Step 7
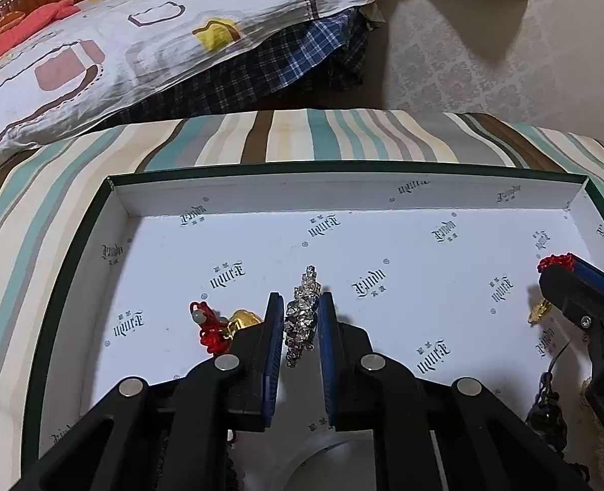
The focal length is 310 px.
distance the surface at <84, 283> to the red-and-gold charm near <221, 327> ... 7.7 centimeters.
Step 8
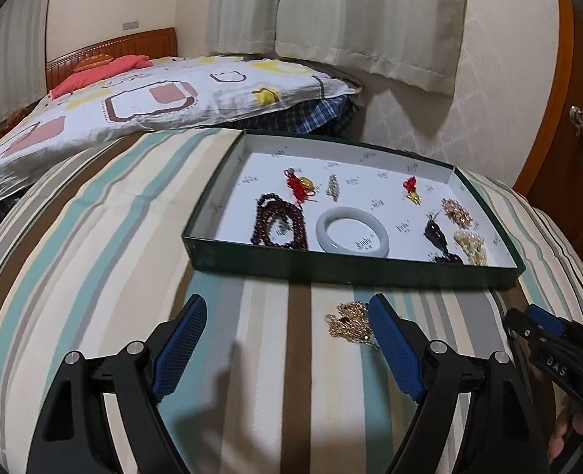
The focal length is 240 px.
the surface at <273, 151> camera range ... 31.9 centimeters.
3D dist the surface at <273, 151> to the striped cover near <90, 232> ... 25.1 centimeters.
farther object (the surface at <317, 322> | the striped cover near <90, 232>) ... The striped cover near <90, 232>.
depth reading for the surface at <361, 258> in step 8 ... 15.6 centimeters.
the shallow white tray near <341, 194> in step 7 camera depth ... 16.8 centimeters.
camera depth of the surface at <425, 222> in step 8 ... 25.0 centimeters.
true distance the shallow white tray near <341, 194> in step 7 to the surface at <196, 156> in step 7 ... 11.1 centimeters.
